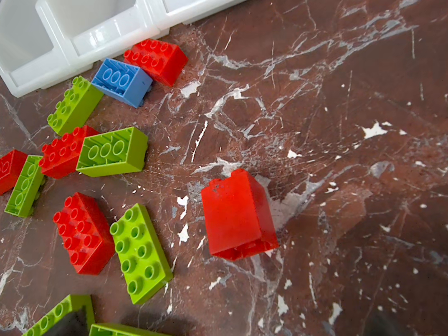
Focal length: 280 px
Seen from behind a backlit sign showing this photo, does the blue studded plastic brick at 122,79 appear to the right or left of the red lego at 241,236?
Right
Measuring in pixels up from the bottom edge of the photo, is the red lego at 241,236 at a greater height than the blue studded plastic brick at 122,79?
No
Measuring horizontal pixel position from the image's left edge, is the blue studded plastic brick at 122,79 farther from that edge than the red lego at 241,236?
No
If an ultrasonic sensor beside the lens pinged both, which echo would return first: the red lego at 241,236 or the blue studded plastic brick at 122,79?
The red lego
